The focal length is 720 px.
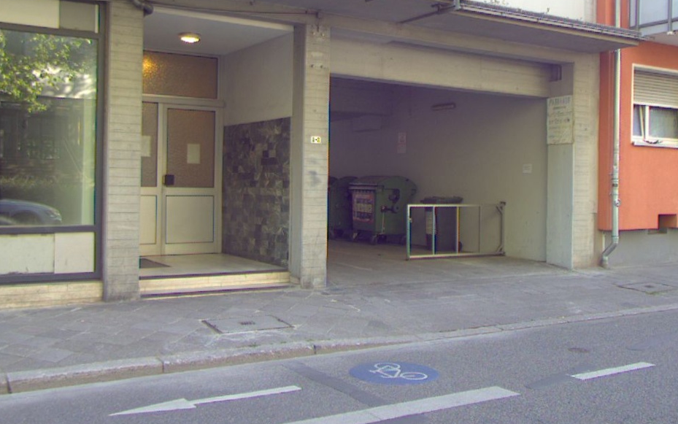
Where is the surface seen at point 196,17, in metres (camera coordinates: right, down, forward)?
(-1.83, -2.40, 9.04)

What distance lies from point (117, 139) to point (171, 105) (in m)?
2.95

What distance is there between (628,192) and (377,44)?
214 inches

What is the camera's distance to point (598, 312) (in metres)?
9.00

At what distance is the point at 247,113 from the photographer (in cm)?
1059

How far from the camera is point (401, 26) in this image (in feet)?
33.5

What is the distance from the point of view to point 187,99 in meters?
11.1

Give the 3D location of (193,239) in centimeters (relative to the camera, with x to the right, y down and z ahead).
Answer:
(-232, 40, 1129)

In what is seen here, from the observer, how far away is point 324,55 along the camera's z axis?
31.2ft

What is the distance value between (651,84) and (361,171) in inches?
238

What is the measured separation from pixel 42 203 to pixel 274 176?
12.2 ft

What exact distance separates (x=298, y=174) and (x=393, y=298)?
1993 millimetres

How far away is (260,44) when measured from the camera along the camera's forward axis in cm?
1026

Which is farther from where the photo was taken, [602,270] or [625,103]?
[625,103]

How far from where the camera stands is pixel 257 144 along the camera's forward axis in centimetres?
1023

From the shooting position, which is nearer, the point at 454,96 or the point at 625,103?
the point at 625,103

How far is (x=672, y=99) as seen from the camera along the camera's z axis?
1413 cm

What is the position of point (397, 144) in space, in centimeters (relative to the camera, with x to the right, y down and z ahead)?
(131, -147, 1638)

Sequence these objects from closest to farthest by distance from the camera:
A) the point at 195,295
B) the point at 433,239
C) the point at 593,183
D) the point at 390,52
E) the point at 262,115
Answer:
the point at 195,295, the point at 262,115, the point at 390,52, the point at 593,183, the point at 433,239

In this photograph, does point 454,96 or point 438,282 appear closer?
point 438,282

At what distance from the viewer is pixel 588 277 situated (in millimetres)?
11107

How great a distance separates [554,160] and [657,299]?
3.36 meters

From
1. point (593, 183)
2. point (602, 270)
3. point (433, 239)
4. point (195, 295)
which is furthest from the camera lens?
point (433, 239)
